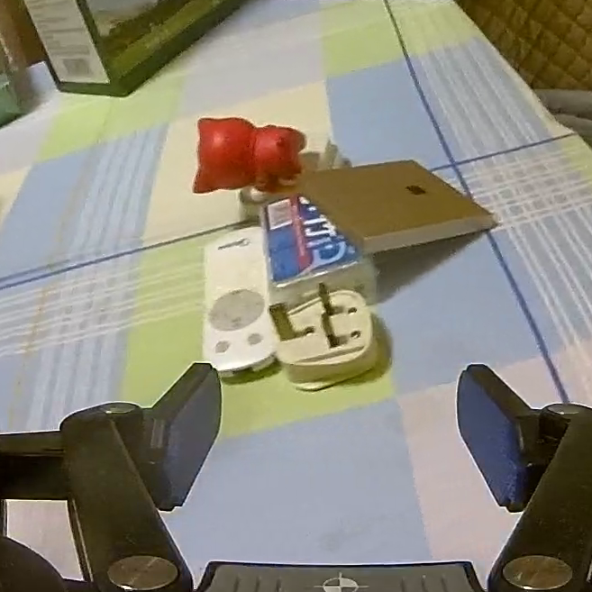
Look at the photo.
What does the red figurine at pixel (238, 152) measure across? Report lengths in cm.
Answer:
4.2 cm
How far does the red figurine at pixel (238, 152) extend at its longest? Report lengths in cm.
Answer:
6.6 cm
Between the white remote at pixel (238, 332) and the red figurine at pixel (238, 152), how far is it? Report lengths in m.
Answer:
0.119 m
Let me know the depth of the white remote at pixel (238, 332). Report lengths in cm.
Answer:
35.5 cm
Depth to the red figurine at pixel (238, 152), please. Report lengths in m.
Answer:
0.416 m
